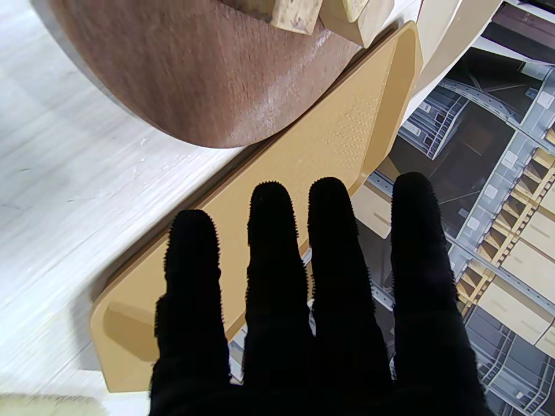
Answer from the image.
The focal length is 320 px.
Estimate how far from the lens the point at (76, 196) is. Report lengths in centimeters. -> approximately 13.8cm
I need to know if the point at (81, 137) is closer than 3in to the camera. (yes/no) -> no
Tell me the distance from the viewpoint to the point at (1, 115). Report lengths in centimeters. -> approximately 10.3cm
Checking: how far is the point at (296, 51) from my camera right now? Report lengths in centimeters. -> approximately 18.1cm
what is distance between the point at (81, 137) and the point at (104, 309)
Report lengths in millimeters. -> approximately 94mm
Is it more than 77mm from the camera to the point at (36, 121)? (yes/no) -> yes
